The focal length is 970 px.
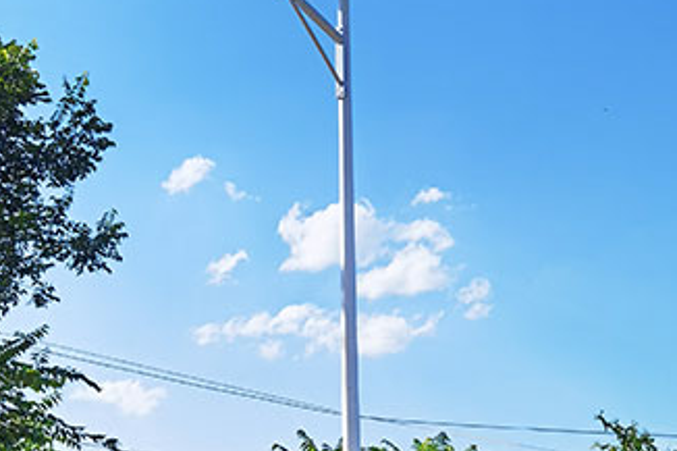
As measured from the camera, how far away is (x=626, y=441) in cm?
836

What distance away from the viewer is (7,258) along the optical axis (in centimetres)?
1618

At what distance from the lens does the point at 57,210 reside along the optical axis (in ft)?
55.6

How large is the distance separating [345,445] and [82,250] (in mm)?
12589

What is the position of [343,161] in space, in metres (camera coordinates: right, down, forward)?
(0.03, -0.37, 5.55)

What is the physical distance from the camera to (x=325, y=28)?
573cm

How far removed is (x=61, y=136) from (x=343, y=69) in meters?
12.5

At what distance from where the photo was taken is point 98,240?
17080 mm

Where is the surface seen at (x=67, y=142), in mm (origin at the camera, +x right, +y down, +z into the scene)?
(-4883, -1498, 17192)

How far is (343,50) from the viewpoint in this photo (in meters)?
5.76

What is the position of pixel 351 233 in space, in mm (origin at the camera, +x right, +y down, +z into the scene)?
(74, 46, 5521)

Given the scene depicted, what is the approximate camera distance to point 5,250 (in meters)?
16.1

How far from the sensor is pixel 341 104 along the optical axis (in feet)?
18.5

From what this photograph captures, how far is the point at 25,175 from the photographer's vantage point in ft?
55.5
